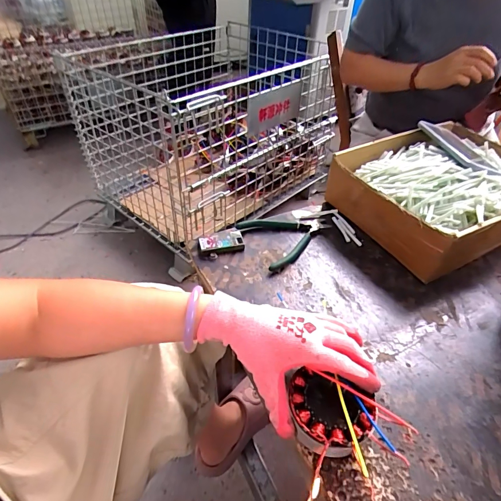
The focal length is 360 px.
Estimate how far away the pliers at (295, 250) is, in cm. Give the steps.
Edges: (234, 226), (327, 226)
Physical size across the line of sight ≈ 14.8 cm
Size in pixels = 327 - 234 = 93 px
Distance from the camera = focal length · physical size / size in pixels = 360 · 14.8 / 93 = 57.3 cm
